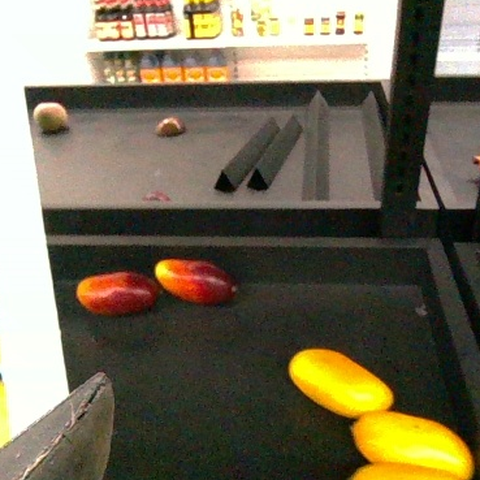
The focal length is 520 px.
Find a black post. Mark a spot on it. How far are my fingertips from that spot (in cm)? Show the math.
Where the fingertips would meet: at (323, 397), depth ≈ 10.0 cm
Black post: at (402, 108), depth ≈ 70.5 cm
Ahead = object depth − fingertip depth = 70.5 − 10.0 = 60.5 cm
Right of the fingertips ≈ 15.6 cm
Down from the fingertips ≈ -25.8 cm
Straight-line distance = √(ahead² + right² + down²) = √(60.5² + 15.6² + (-25.8)²) = 67.6 cm
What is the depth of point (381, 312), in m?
0.783
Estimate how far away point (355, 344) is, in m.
0.724
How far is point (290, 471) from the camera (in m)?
0.561
